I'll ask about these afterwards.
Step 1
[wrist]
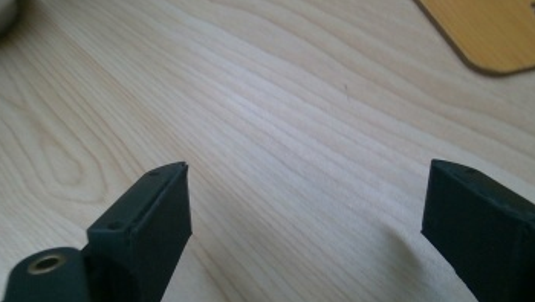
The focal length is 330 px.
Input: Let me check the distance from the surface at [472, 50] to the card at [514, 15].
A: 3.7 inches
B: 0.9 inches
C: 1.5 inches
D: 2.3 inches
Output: C
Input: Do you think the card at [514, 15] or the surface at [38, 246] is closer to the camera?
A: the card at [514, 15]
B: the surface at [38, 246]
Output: B
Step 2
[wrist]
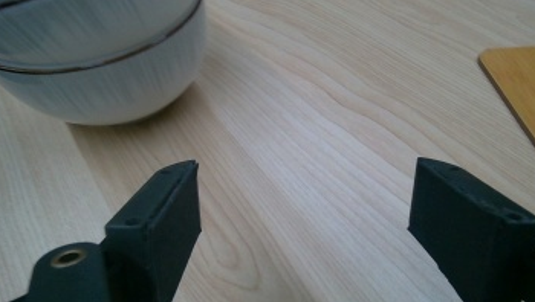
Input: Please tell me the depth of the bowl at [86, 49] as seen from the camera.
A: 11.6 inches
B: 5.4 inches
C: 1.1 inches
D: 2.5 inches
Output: B
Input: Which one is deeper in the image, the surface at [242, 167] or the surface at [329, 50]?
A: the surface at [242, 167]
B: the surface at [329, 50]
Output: B
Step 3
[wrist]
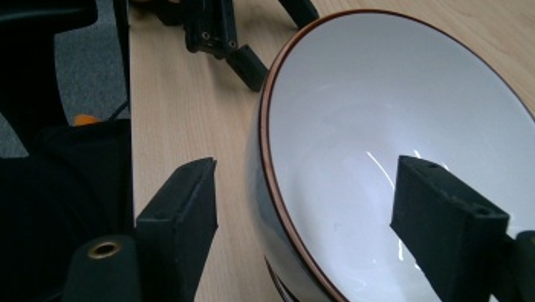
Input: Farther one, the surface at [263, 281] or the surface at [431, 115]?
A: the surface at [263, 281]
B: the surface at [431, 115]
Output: A
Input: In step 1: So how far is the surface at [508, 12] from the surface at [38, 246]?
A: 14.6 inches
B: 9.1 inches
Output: B
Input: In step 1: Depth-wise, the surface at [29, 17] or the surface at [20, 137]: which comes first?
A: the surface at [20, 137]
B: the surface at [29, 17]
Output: A
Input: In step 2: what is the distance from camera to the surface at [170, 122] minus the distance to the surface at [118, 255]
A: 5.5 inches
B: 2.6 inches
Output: A
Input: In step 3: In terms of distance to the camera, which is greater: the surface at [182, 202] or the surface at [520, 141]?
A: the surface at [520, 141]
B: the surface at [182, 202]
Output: A
